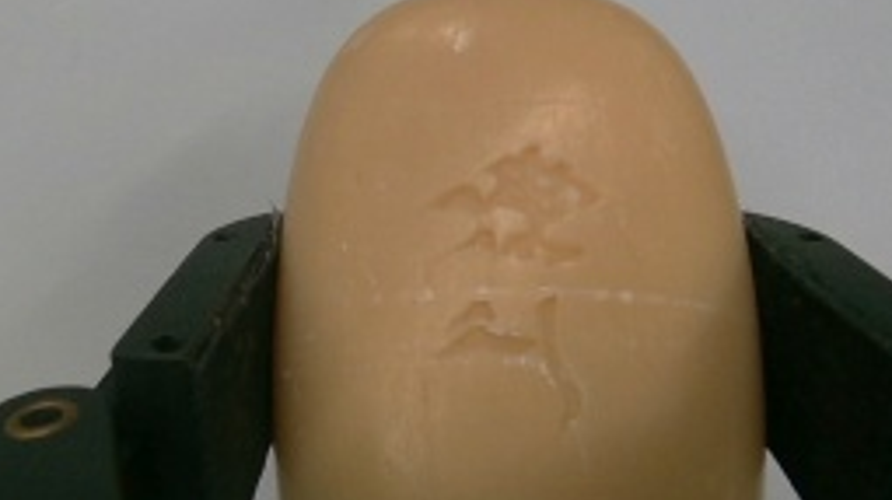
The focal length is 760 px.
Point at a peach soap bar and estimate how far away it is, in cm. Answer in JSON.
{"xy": [515, 358], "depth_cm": 7.4}
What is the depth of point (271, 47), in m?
0.205
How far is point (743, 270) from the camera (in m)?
0.085
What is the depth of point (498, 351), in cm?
7.4
